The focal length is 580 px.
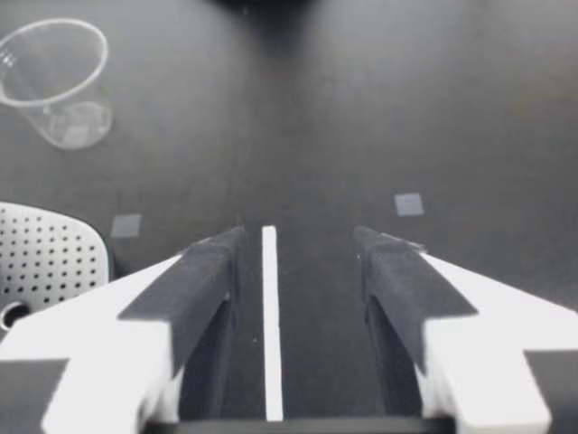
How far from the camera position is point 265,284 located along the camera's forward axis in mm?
385

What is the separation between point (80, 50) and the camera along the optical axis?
1.456 feet

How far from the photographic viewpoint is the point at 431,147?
44.2 cm

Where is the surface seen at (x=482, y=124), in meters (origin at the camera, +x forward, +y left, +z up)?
(0.452, -0.138, 0.070)

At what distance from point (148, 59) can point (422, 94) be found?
0.780 feet

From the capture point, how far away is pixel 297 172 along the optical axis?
433mm

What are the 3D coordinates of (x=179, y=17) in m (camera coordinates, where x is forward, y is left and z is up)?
(0.531, 0.118, 0.181)

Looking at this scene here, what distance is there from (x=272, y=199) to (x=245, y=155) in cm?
4.7

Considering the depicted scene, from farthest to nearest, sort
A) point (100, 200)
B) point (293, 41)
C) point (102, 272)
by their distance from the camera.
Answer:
1. point (293, 41)
2. point (100, 200)
3. point (102, 272)

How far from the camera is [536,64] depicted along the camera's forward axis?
0.485m

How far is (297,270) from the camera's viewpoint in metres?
0.390

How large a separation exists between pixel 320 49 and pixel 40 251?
28.2 centimetres

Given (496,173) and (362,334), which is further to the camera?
(496,173)

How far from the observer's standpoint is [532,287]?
14.88 inches

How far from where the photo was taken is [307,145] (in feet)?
1.466

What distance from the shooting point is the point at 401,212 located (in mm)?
412

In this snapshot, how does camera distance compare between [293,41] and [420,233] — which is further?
[293,41]

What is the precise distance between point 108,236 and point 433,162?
0.244 metres

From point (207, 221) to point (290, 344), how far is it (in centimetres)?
11.0

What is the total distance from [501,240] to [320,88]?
0.192 meters

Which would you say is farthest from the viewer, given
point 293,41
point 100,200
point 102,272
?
point 293,41

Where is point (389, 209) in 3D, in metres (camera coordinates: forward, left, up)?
(0.414, -0.059, 0.003)

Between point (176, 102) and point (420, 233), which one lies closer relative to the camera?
point (420, 233)
